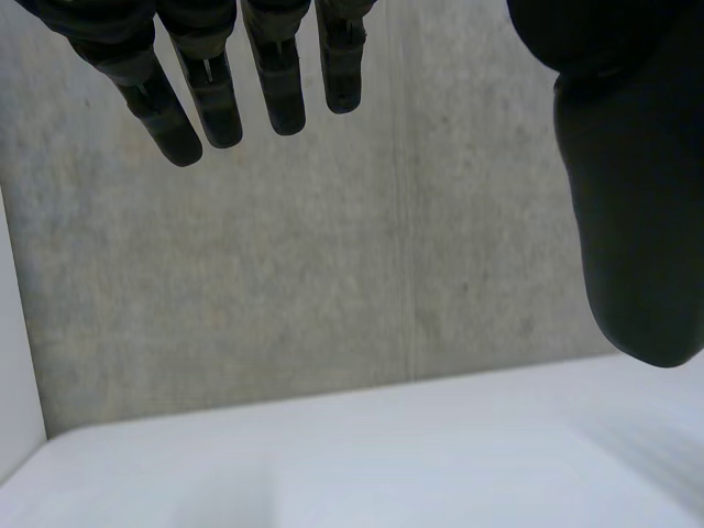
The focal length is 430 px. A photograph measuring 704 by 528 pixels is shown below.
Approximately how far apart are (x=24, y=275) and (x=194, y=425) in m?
0.321

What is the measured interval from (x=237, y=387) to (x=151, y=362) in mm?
134

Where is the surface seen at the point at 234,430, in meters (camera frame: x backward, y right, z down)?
(-0.601, -0.165, 0.228)

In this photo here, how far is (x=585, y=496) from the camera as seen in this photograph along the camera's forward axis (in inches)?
17.36

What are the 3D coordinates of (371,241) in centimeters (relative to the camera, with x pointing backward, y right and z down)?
(-68.3, 2.9, -4.1)

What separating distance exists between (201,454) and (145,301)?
24.1 cm

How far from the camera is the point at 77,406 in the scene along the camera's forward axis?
0.641 meters

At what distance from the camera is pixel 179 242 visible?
63.7 cm

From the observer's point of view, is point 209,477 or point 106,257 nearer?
point 209,477

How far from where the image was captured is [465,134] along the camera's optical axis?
68.5 centimetres

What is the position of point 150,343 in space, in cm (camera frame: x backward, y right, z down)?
(-64.8, -30.6, 11.5)

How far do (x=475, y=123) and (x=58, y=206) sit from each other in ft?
2.074

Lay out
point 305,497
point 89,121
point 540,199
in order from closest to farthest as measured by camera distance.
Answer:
point 305,497
point 89,121
point 540,199

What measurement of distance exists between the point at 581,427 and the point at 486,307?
231 mm

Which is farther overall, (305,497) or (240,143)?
(240,143)

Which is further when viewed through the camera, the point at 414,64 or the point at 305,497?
the point at 414,64

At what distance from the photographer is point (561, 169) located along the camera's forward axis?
2.364ft

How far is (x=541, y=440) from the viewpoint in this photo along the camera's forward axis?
1.746ft

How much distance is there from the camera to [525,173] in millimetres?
710

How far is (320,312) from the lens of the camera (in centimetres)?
68.5

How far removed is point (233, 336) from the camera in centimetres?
66.7

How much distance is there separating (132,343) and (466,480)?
19.75 inches

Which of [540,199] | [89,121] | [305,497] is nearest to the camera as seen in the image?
[305,497]
